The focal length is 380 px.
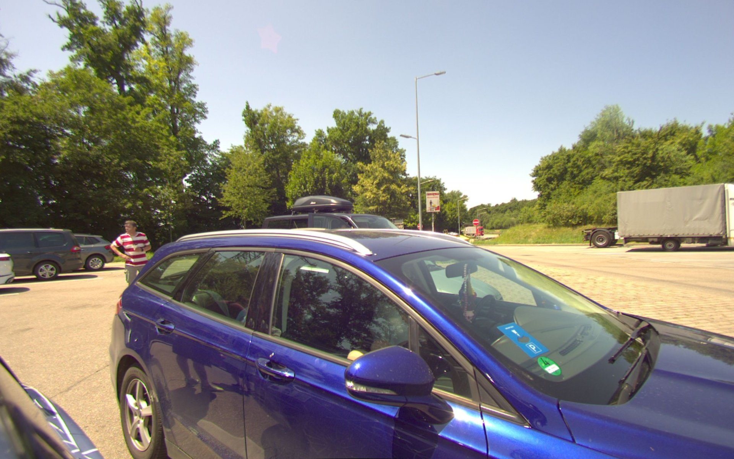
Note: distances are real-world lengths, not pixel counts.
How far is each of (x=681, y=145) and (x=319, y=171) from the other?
36.4 meters

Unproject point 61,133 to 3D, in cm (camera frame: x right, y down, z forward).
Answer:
(-2099, -645, 2672)

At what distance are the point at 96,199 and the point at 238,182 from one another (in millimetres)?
9690

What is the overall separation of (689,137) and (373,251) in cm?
4870

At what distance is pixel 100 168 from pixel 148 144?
4074 millimetres

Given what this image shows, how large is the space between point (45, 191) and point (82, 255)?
1261cm

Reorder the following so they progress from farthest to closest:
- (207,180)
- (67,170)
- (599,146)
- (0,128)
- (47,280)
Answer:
(599,146) > (207,180) > (67,170) > (0,128) > (47,280)

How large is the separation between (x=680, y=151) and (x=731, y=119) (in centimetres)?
547

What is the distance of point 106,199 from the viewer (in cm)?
2379

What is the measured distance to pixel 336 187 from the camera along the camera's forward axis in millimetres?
35399

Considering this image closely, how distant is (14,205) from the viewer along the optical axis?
20927 mm

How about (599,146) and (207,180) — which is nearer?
(207,180)

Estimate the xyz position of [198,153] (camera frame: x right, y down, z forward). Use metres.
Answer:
(-17.72, -7.91, 41.60)

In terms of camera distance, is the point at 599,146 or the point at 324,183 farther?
the point at 599,146

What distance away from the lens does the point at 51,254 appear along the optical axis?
41.8ft

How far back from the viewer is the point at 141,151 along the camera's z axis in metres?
28.3

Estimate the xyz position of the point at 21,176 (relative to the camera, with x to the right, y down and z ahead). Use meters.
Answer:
(-19.14, -2.83, 21.49)

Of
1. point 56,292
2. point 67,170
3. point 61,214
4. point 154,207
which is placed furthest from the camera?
point 154,207

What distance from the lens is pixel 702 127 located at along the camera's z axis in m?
39.5

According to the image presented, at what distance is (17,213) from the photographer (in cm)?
2105

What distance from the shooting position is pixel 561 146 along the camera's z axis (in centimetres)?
4808

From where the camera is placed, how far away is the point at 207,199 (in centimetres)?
4009

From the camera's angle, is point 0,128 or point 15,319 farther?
point 0,128
